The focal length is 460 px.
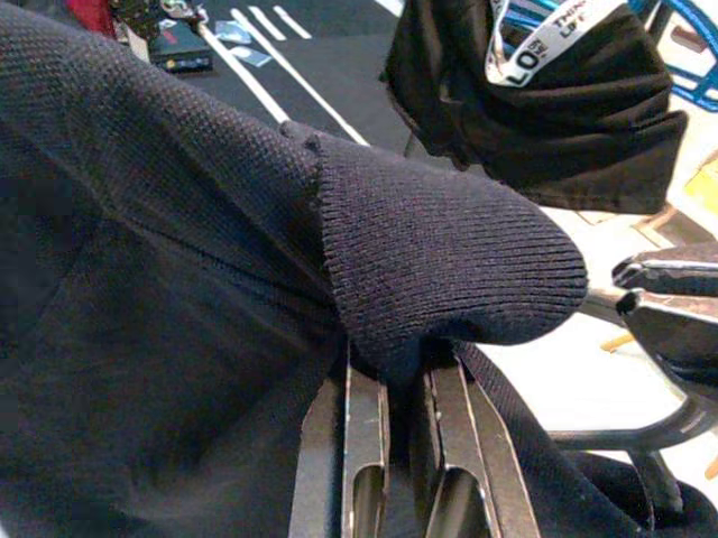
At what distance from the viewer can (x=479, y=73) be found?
0.519 metres

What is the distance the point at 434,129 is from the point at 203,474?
1.841ft

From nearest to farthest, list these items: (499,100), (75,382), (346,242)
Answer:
(346,242)
(75,382)
(499,100)

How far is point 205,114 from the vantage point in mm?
69

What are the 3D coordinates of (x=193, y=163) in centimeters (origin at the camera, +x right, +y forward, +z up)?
(-2.7, 7.3, 1.7)

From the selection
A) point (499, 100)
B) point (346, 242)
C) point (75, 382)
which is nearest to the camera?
point (346, 242)

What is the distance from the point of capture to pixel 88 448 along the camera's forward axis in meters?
0.137

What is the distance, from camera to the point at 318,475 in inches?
2.37

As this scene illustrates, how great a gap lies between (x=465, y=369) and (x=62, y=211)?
88 millimetres

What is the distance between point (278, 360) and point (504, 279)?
5.4 centimetres

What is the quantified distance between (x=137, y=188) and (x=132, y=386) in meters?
0.075

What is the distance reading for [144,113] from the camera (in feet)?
0.227

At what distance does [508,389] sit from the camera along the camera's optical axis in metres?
0.091

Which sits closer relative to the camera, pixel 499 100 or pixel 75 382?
pixel 75 382

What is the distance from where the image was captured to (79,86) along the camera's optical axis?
0.069m

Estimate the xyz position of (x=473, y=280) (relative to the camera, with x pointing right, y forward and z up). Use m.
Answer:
(0.017, 0.070, -0.002)

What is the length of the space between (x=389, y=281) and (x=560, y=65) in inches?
19.39

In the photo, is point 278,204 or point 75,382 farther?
point 75,382

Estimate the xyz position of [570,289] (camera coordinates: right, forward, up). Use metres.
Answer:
(0.033, 0.074, -0.003)

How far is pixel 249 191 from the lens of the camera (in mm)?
75

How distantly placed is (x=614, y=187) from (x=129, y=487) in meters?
0.569

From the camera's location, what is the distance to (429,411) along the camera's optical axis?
0.221 feet
